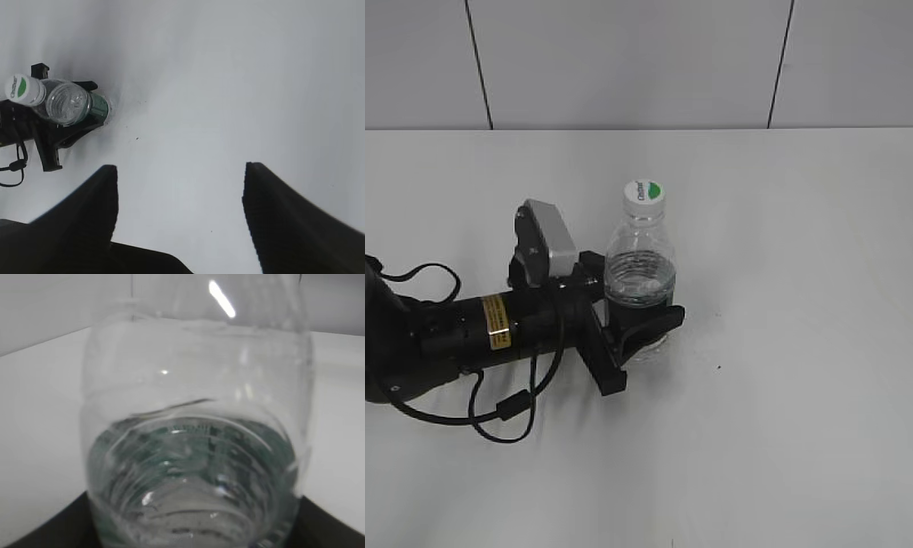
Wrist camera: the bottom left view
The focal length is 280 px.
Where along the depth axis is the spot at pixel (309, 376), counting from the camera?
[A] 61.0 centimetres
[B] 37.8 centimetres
B

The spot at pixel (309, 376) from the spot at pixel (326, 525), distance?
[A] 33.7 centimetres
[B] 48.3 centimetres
A

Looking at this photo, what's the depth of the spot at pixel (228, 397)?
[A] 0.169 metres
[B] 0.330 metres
B

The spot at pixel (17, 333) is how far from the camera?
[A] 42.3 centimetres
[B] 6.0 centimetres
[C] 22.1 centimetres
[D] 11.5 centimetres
A

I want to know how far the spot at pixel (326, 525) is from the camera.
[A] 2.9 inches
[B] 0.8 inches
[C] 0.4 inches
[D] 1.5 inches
A

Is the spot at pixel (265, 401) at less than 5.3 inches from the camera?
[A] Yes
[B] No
B

